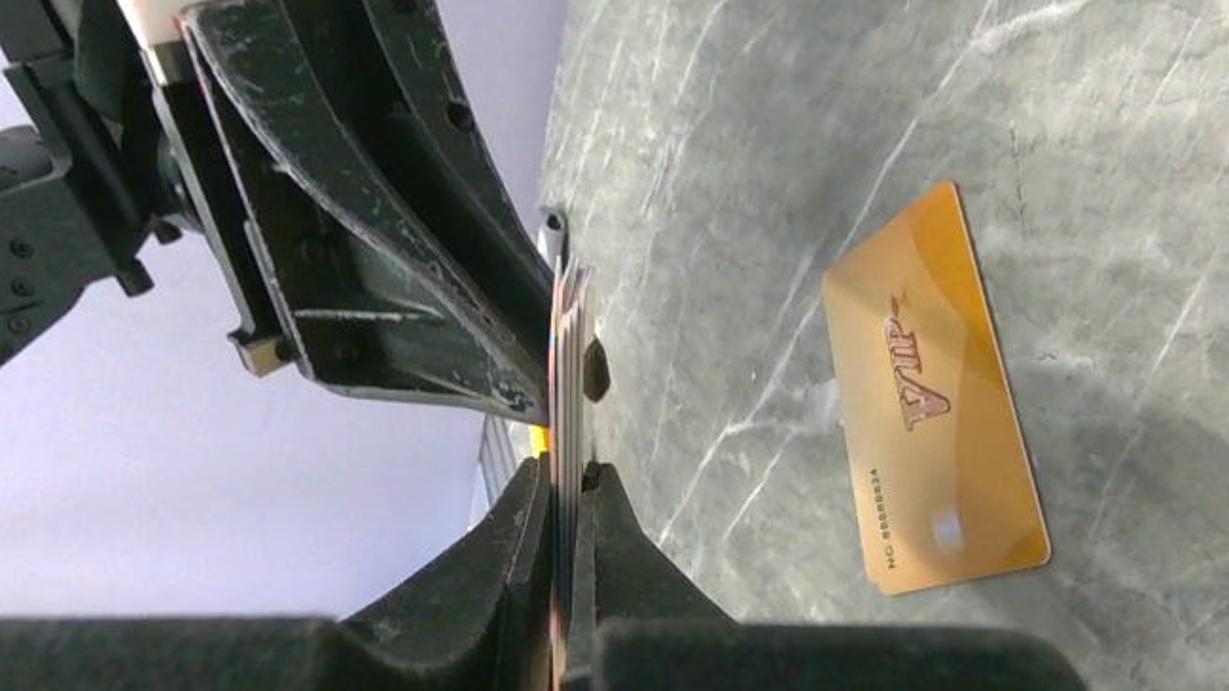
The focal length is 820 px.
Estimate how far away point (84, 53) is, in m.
0.25
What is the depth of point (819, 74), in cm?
24.0
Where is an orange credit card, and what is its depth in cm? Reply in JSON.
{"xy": [947, 504], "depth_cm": 18.0}
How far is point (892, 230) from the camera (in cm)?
20.3
